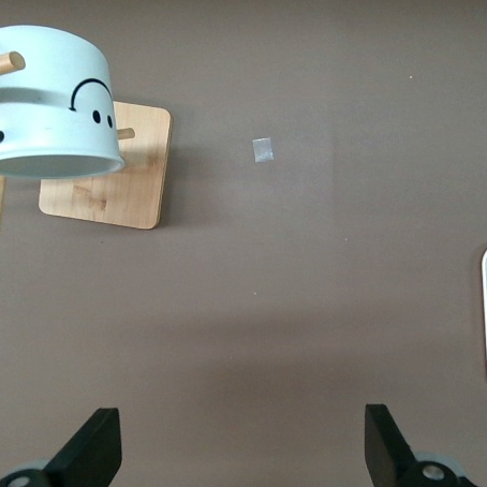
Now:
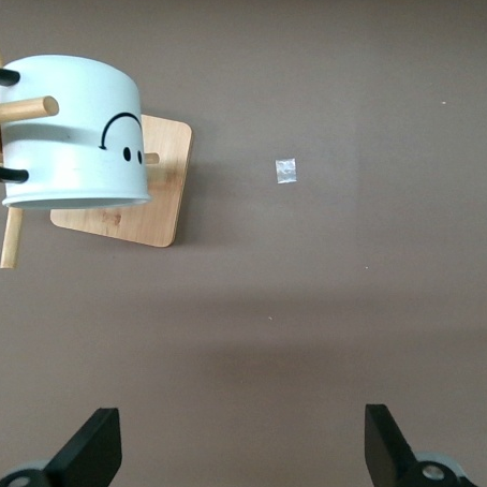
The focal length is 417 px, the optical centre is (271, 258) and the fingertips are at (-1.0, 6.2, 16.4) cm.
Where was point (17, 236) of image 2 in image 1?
[0, 203]
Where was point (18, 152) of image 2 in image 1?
out of view
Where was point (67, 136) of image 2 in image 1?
[38, 98]
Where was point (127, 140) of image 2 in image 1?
[96, 104]
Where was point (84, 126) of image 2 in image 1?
[54, 88]
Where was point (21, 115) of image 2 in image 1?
out of view
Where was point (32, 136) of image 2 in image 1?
[6, 99]
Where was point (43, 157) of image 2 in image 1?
[17, 118]
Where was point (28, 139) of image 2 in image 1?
[2, 103]
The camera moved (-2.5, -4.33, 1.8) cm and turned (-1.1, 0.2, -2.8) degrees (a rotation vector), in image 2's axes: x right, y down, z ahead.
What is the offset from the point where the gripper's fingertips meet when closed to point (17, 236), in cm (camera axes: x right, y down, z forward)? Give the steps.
In image 1: (0, 203)
Lens distortion: small
With the camera's turn undone = (0, 203) rotated by (1.1, -0.2, 2.8) degrees = (0, 181)
Disparity in y = 181 - 236 = -55 px
Pixels from centre = 181 - 258 = -77 px
Depth = (focal length * move down - pixels from centre * move ahead) / disparity = (417 * (-4.33) - (-77) * 1.8) / (-55) = (-1805.61 - (-138.6)) / (-55) = -1667.01 / (-55) = 30.3 cm
Right of the camera ~ -18.6 cm
Down from the camera ~ -1.6 cm
Offset = (right, down, depth) - fingertips = (-18.6, -1.6, 30.3) - (-1.0, 6.2, 16.4) = (-17.6, -7.8, 13.9) cm
Would the fingertips close on that exact spot? no
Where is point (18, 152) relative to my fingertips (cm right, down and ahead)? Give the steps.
In image 1: out of view, so can't triangulate
Depth ~ 24.7 cm
Right of the camera ~ -15.2 cm
Down from the camera ~ -6.4 cm
Offset = (right, down, depth) - fingertips = (-15.2, -6.4, 24.7) - (-1.0, 6.2, 16.4) = (-14.2, -12.6, 8.3) cm
Would the fingertips close on that exact spot? no
